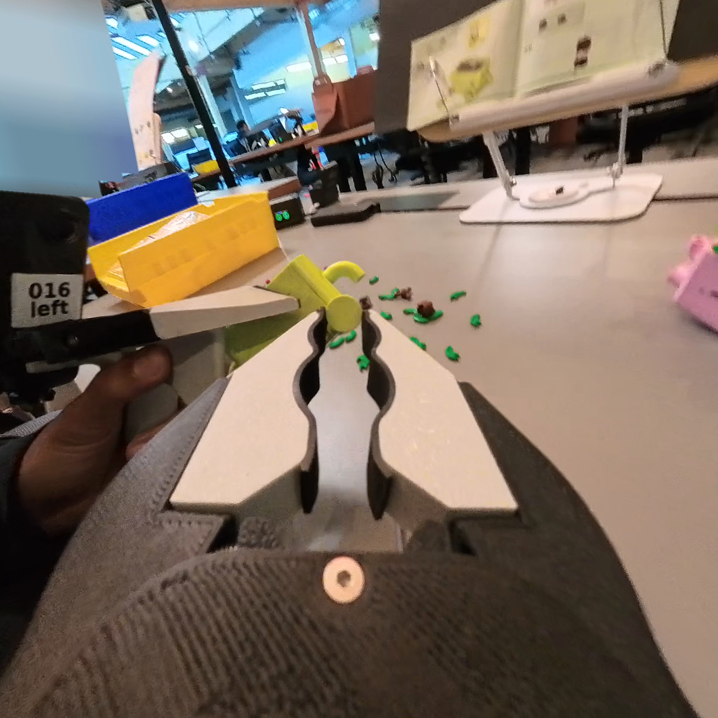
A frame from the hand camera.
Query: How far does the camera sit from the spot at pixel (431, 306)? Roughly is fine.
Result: 13 in
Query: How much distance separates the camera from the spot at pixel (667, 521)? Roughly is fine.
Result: 6 in
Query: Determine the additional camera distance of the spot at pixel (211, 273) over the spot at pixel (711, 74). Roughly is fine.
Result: 11 in
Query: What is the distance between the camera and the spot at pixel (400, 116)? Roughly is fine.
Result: 19 in
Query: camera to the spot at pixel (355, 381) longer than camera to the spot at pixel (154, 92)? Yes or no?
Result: No
